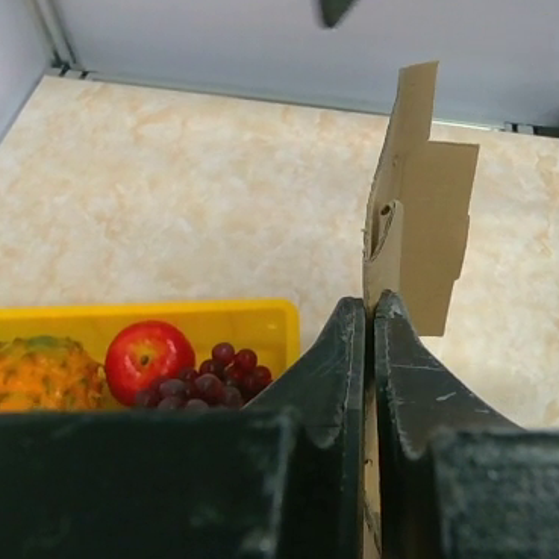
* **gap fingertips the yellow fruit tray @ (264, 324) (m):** 0.426
